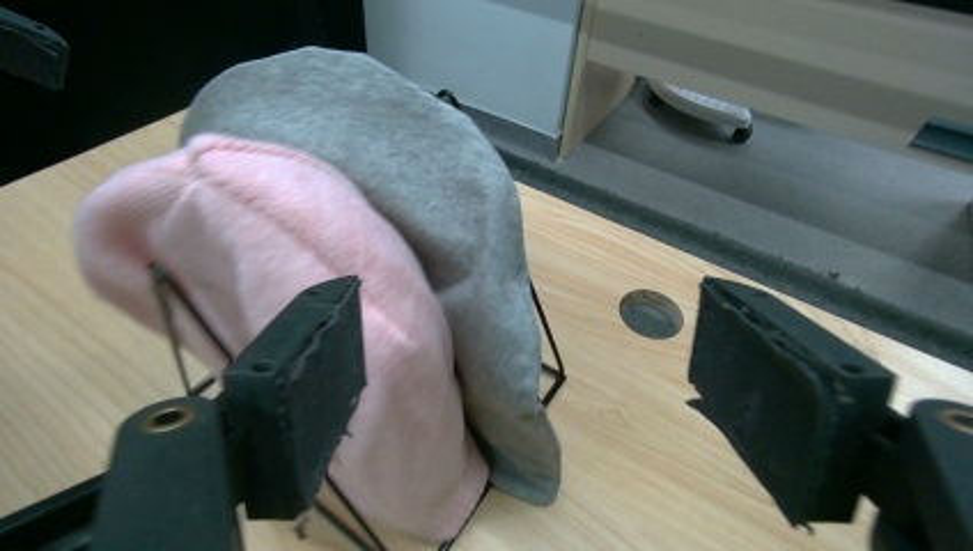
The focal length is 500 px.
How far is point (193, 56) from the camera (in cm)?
127.8
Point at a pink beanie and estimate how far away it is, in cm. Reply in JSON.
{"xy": [262, 251], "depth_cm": 15.2}
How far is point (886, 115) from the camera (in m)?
1.056
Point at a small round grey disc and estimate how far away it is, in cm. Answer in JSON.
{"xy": [650, 313], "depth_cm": 39.6}
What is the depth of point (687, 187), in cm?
148.3
